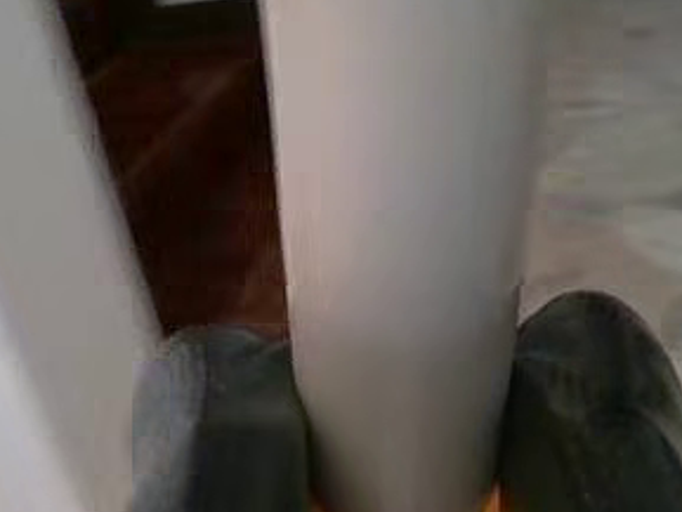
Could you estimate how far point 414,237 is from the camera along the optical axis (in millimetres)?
71

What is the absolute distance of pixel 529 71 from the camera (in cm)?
6.8

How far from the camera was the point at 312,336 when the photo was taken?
8.0 cm

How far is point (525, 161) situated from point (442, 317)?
1.3 cm

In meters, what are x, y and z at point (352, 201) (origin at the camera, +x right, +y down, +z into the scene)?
(0.001, -0.004, 0.071)

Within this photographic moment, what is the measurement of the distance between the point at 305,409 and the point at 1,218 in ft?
1.812

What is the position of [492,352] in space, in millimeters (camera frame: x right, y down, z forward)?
(13, 8, 80)

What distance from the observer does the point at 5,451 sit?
652 mm

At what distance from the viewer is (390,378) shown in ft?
0.257

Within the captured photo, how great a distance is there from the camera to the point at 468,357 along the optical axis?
0.257ft

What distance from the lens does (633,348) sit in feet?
0.294

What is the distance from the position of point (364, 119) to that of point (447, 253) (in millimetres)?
12

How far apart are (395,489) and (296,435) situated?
0.013 m

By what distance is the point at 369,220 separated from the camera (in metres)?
0.071

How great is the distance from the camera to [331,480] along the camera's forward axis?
0.086m

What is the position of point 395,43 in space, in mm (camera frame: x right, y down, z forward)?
(4, -14, 64)
